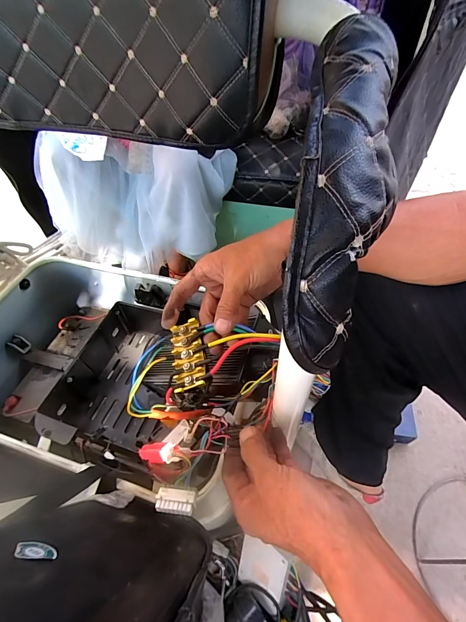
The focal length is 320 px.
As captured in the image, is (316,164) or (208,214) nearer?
(316,164)

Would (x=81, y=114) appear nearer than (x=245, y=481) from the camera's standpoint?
No

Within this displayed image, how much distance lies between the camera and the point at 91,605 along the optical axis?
18.0cm

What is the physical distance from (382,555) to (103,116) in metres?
0.48

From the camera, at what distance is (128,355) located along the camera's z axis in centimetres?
55.5

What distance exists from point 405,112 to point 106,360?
0.55 metres

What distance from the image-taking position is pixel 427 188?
1.50 m

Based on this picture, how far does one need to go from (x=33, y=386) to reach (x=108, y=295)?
0.715 feet

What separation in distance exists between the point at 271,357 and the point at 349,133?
25.1cm

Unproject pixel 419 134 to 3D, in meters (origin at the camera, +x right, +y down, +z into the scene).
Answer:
(0.280, -0.264, 0.481)

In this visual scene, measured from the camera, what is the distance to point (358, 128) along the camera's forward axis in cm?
19.1

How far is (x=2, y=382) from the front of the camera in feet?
1.99

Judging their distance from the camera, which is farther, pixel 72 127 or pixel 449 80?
pixel 449 80

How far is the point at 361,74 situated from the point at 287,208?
1.583ft

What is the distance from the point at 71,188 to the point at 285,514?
2.033 feet

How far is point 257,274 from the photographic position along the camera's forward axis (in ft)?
1.10

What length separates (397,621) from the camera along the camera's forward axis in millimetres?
194

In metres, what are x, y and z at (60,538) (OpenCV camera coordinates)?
(-0.129, 0.170, 0.240)

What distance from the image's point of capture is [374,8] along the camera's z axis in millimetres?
625

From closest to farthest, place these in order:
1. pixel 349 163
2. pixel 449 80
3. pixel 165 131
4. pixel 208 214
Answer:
pixel 349 163 → pixel 165 131 → pixel 449 80 → pixel 208 214

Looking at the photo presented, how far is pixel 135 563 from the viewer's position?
0.785ft

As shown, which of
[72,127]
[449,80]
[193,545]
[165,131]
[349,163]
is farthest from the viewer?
[449,80]

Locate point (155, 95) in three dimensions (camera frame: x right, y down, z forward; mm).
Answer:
(-79, -218, 325)
